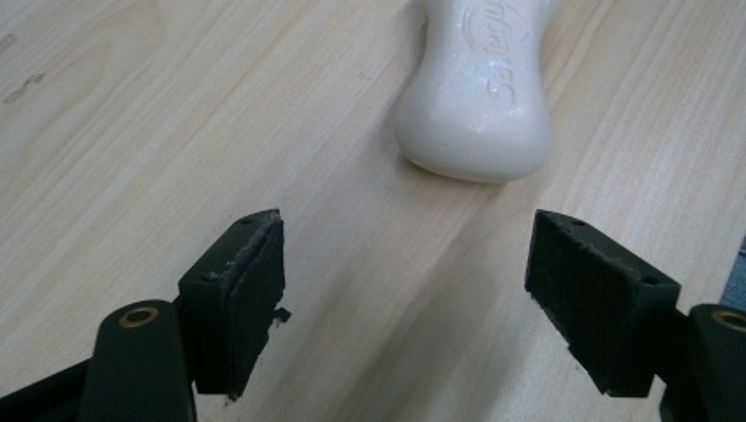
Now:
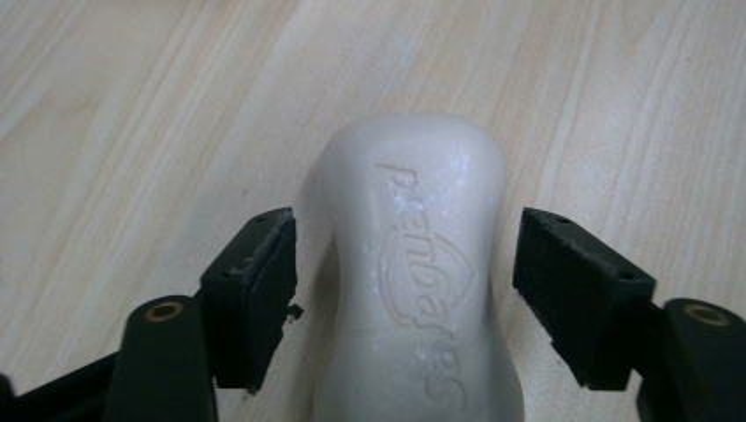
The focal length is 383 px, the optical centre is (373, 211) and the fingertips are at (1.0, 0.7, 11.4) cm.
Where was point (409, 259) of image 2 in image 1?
[486, 14]
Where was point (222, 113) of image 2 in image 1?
out of view
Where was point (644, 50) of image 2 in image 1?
out of view
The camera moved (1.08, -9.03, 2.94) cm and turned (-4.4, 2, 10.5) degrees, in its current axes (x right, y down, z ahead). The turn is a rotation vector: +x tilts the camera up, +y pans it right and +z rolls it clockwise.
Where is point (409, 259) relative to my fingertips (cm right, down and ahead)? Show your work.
In image 1: (486, 14)
Lens distortion: small
With the camera's turn undone = (486, 14) rotated by (4.4, -2, -10.5) degrees = (435, -40)
Parallax in y = -40 - 259 = -299 px
Pixels from centre = -40 - 211 = -251 px
Depth = (focal length * move down - pixels from centre * move ahead) / parallax = (383 * (-9.03) - (-251) * 2.94) / (-299) = (-3458.49 - (-737.94)) / (-299) = -2720.55 / (-299) = 9.1 cm
Right of the camera = (x - centre x) * depth / focal length = (409 - 373) * 9.1 / 383 = 0.9 cm
Down from the camera = (y - centre y) * depth / focal length = (259 - 211) * 9.1 / 383 = 1.1 cm
From the fingertips = (right, down, depth) - fingertips = (0.9, 1.1, 9.1) - (1.0, 0.7, 11.4) = (-0.1, 0.4, -2.3) cm
Is that point where the fingertips would close? yes
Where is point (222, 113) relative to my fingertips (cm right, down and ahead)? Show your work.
In image 1: out of view, so can't triangulate
Estimated depth: about 13.3 cm
Right of the camera = (x - centre x) * depth / focal length = (222 - 373) * 13.3 / 383 = -5.2 cm
Down from the camera = (y - centre y) * depth / focal length = (113 - 211) * 13.3 / 383 = -3.4 cm
From the fingertips = (right, down, depth) - fingertips = (-5.2, -3.4, 13.3) - (1.0, 0.7, 11.4) = (-6.2, -4.1, 1.9) cm
Is that point where the fingertips would close? no
